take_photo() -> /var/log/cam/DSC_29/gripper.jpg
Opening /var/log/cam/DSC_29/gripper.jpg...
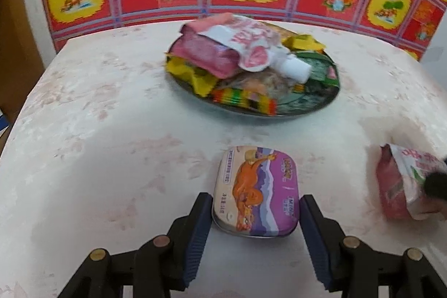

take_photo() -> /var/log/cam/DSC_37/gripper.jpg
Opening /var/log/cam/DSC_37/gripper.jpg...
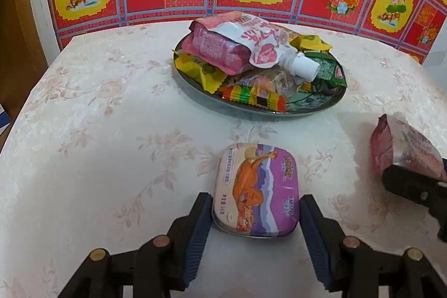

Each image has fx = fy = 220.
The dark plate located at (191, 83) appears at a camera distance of 16.3 cm.
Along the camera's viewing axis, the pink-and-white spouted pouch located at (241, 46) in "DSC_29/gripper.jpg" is 13.4 cm out.
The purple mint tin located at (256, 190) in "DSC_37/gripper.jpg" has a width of 4.8 cm.
